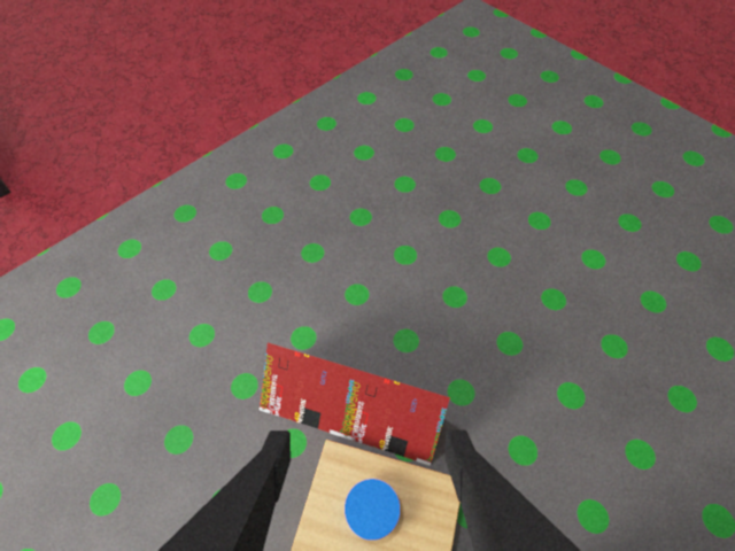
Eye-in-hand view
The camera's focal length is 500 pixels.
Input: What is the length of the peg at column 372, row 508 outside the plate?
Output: approx. 0.7 centimetres
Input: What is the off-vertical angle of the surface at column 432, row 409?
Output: approx. 37 deg
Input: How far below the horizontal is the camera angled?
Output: approx. 59 deg
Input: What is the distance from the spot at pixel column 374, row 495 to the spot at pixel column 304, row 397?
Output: approx. 7.2 centimetres
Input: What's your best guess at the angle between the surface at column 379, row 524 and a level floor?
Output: approx. 0 deg
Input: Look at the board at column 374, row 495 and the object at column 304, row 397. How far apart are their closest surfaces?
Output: approx. 0.4 centimetres
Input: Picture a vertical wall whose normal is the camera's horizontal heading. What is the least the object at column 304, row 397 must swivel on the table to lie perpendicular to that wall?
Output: approx. 71 deg
